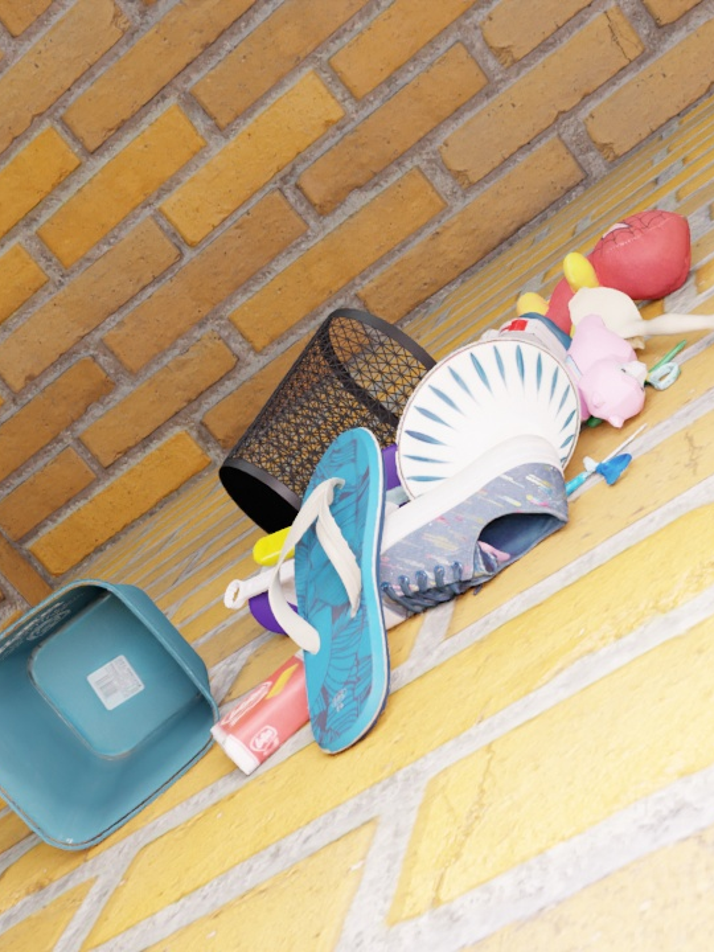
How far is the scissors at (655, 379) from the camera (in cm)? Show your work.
Edges: (587, 426), (687, 341)
Physical size across the view ≈ 12.3 cm
Size in the image = √((687 - 587)² + (426 - 341)²) = 131 px
Focal length ≈ 1210 px
Depth = focal length · physical size / size in the image = 1210 · 12.3 / 131 = 113.6 cm
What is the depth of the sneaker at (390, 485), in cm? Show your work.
Edges: (397, 463), (257, 623)
Physical size across the view ≈ 22.2 cm
Size in the image = √((397 - 257)² + (623 - 463)²) = 213 px
Depth = focal length · physical size / size in the image = 1210 · 22.2 / 213 = 126.1 cm
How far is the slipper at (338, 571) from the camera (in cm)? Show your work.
Edges: (336, 438), (342, 751)
Physical size across the view ≈ 24.1 cm
Size in the image = √((342 - 336)² + (751 - 438)²) = 313 px
Depth = focal length · physical size / size in the image = 1210 · 24.1 / 313 = 93.2 cm
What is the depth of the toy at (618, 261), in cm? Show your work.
Edges: (547, 300), (690, 243)
Physical size across the view ≈ 17.8 cm
Size in the image = √((690 - 547)² + (300 - 243)²) = 154 px
Depth = focal length · physical size / size in the image = 1210 · 17.8 / 154 = 139.9 cm
